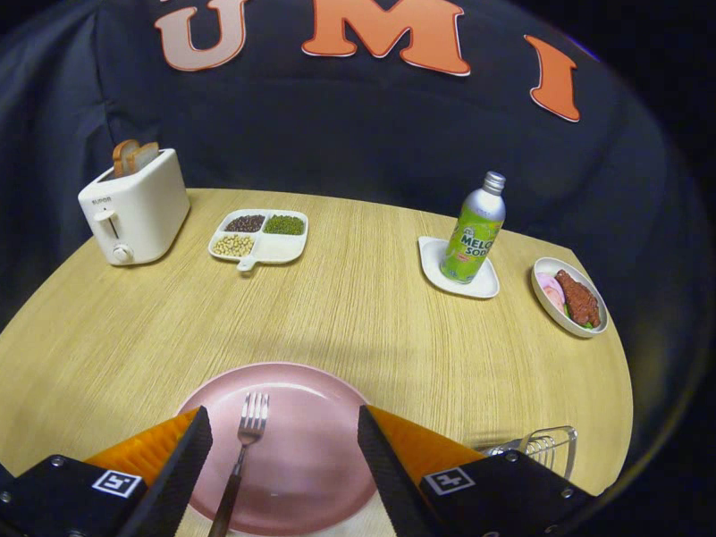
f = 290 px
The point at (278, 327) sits 13.0 inches from the camera.
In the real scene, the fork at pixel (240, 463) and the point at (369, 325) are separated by 9.1 inches, point to point.
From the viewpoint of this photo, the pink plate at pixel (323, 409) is 9.7 inches away.
